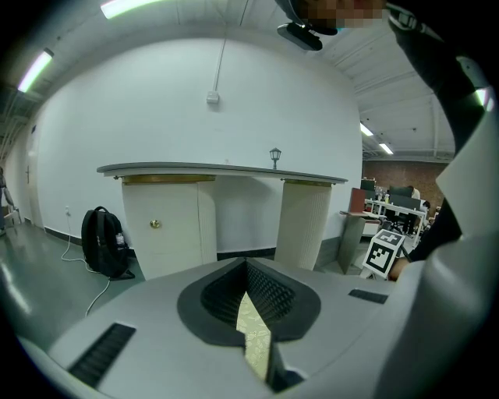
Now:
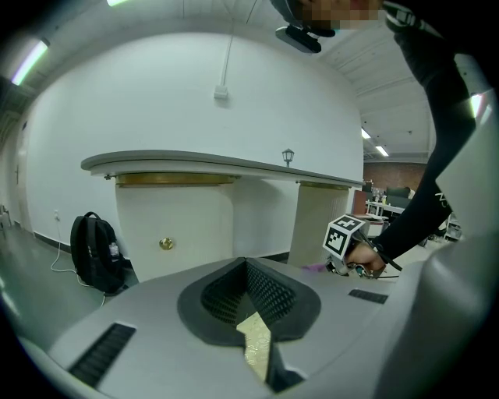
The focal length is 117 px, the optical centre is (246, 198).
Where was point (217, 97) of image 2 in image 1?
[210, 102]
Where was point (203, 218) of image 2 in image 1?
[185, 207]
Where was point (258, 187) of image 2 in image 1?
[249, 184]
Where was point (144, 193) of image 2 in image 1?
[144, 189]
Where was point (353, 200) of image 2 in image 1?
[350, 198]
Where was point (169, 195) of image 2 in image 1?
[160, 190]
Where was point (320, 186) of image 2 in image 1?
[300, 183]
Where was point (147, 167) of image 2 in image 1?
[144, 172]
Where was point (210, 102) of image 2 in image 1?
[203, 107]
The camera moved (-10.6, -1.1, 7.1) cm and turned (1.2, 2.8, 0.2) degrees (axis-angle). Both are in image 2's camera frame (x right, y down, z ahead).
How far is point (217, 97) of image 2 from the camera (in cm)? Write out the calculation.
In image 1: (210, 102)
Lens distortion: too large to triangulate
Depth by eye ≈ 64.4 cm
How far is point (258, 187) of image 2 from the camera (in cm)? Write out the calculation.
In image 1: (249, 184)
Lens distortion: small
With the camera's turn undone = (249, 184) rotated by (-1.2, -2.8, -0.2) degrees = (243, 186)
Shift in x = 243 − 258 = -15 px
Pixels from centre = 243 − 246 = -3 px
Depth = (focal length × move right − pixels from centre × move ahead) / shift = (117 × (-10.6) − (-3) × 7.1) / (-15) = (-1240.2 − (-21.3)) / (-15) = -1218.9 / (-15) = 81.3 cm
